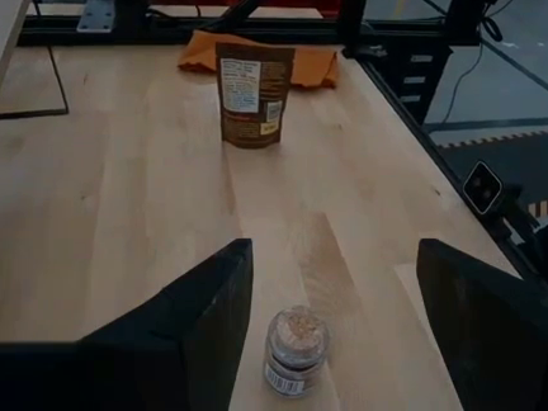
How far should you strafe to line up with the small jar located at x=296, y=353? (in centimeters)

1.3 centimetres to the left

What forward advance puts the fingertips level with the small jar located at x=296, y=353? (in centimeters)

10.4 centimetres

